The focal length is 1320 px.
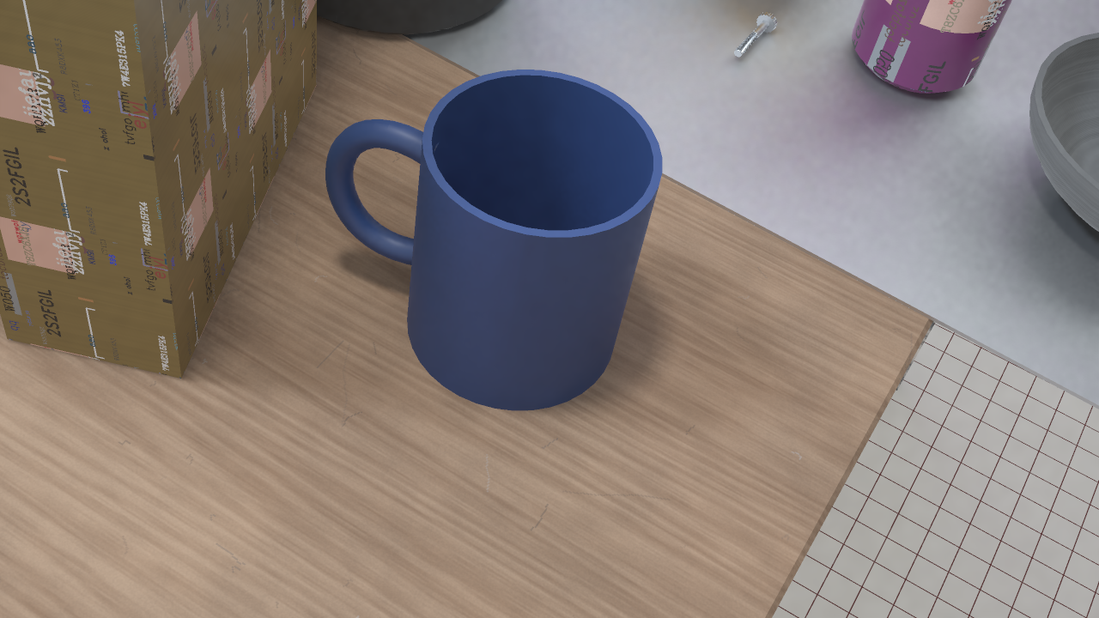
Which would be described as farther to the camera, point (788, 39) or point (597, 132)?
point (788, 39)

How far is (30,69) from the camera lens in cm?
36.5

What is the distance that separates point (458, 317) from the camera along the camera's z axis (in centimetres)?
44.5

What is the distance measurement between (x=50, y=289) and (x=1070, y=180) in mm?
396

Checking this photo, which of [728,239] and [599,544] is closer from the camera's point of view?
[599,544]

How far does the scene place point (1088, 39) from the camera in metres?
0.597

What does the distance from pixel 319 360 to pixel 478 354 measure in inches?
2.49

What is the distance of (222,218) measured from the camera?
18.50 inches

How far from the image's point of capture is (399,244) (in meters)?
0.484

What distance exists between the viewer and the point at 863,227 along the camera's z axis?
21.97 inches

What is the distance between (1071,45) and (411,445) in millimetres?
353

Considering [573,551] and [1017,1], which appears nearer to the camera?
[573,551]

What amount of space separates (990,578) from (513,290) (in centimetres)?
120.6

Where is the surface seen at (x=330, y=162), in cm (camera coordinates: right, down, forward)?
(-7.6, -5.1, 46.1)

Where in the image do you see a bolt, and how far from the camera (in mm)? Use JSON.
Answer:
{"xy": [763, 26], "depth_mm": 628}

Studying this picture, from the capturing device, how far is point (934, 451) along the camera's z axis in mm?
1582

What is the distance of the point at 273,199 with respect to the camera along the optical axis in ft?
1.723

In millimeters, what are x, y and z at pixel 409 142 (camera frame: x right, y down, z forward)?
(-47, -56, 443)
